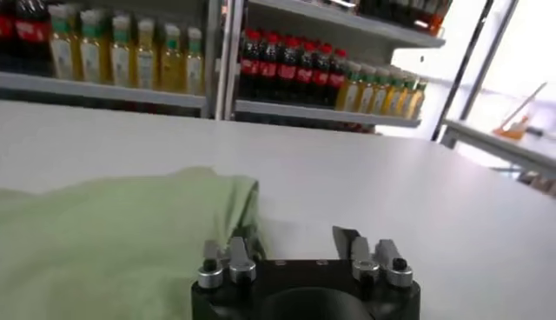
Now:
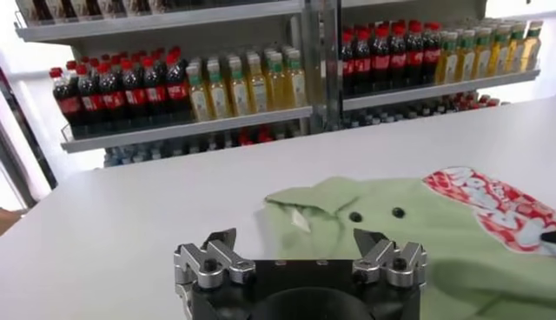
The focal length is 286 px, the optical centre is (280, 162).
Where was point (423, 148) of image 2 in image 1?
[273, 153]
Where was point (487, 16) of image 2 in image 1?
[392, 63]
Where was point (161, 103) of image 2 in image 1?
[4, 40]
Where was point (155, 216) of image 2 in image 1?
out of view
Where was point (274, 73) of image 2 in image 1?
[167, 49]
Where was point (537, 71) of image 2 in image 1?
[419, 121]
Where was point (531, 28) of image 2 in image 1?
[419, 82]
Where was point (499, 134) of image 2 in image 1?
[355, 157]
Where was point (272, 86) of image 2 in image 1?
[162, 63]
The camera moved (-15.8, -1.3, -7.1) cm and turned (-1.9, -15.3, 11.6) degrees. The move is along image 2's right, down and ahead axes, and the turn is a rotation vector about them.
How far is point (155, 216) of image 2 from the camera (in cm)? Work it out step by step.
Match in image 1: out of view, so can't triangulate
Depth by eye ≈ 40.7 cm
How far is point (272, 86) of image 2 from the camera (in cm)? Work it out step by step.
Match in image 1: (162, 63)
Lens distortion: small
Without the rotation = (162, 63) rotated by (1.9, 15.3, -11.6) degrees = (226, 77)
Parallax in x = 226 - 272 = -46 px
Pixels from centre = 226 - 280 = -54 px
Depth = (focal length · move right - pixels from centre · move ahead) / parallax = (286 · (-15.8) - (-54) · (-7.1)) / (-46) = (-4518.8 - 383.4) / (-46) = -4902.2 / (-46) = 106.6 cm
